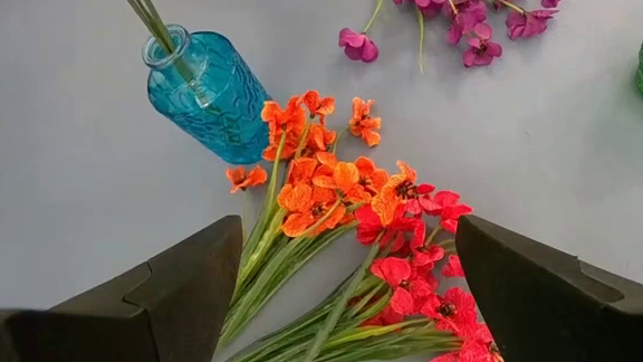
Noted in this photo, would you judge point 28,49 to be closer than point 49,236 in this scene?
No

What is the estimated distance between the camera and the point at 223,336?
241 millimetres

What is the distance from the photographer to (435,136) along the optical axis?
0.842ft

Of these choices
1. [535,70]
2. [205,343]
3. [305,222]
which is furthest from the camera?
[535,70]

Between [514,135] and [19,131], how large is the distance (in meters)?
0.466

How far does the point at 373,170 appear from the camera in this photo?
0.822 ft

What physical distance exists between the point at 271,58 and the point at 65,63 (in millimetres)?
249

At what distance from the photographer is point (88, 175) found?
0.330m

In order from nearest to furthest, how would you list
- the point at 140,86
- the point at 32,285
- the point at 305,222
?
the point at 305,222, the point at 32,285, the point at 140,86

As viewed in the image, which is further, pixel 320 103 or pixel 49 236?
pixel 49 236

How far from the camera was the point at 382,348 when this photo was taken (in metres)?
0.208

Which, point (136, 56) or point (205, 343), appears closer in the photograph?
point (205, 343)

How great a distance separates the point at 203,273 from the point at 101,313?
0.024 metres

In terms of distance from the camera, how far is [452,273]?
7.94 inches

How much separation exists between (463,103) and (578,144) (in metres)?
0.077

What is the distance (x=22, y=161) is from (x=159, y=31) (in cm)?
27.0

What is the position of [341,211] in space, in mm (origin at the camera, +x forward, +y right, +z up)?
(224, 12, -19)

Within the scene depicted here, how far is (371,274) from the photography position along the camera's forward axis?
0.722 feet

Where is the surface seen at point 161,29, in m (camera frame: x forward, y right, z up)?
(0.198, -0.088, 0.083)

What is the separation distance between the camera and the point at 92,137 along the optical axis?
0.344 metres

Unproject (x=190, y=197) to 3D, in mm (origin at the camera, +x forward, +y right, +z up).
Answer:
(294, -106, -13)

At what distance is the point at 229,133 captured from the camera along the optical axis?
0.795 feet

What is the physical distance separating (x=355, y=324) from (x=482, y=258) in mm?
139
